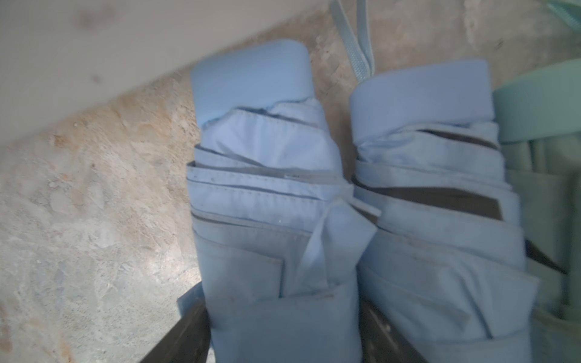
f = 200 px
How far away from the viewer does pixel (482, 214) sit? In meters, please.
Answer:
0.072 m
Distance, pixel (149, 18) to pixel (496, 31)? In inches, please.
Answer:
7.0 in
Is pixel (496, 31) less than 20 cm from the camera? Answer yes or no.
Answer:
Yes
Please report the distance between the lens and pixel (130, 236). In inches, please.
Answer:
4.6 in
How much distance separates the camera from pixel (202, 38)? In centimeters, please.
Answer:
10.8 cm
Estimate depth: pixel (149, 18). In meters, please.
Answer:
0.108 m
